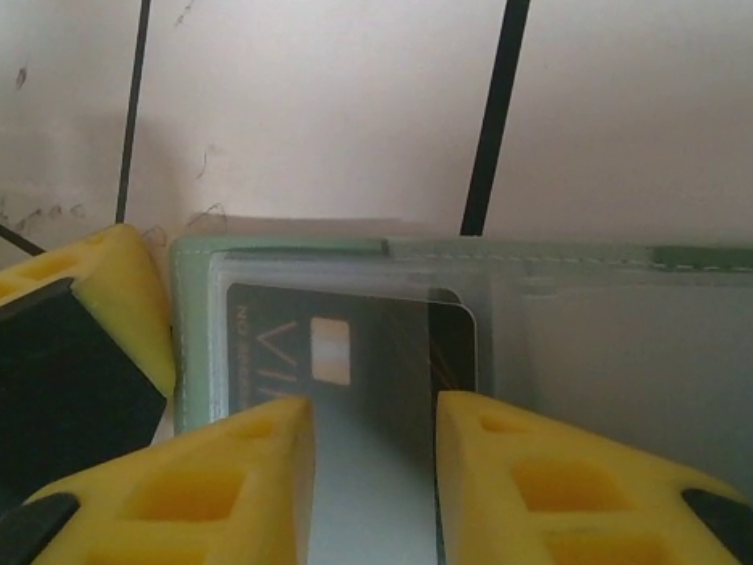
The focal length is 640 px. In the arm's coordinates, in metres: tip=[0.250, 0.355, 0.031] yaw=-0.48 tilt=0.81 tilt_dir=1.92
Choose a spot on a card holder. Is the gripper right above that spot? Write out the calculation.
Card holder: at (618, 256)
Spot straight below the gripper: (440, 399)
Error right in the image ~ 0.030 m
Error up in the image ~ 0.025 m
Image right, in the arm's axes = (cos(yaw), sin(yaw)) = (cos(-0.48), sin(-0.48)) = (0.887, -0.462)
Image up, in the arm's axes = (-sin(yaw), cos(yaw)) = (0.462, 0.887)
Move = error right * image right + error up * image up = 0.030 * (0.887, -0.462) + 0.025 * (0.462, 0.887) = (0.038, 0.008) m
New position = tip + move = (0.250, 0.355) + (0.038, 0.008) = (0.288, 0.363) m
Length of the move = sqrt(0.038**2 + 0.008**2) = 0.039 m
Lined up (within 0.02 m)? 0.039 >= 0.02, so no
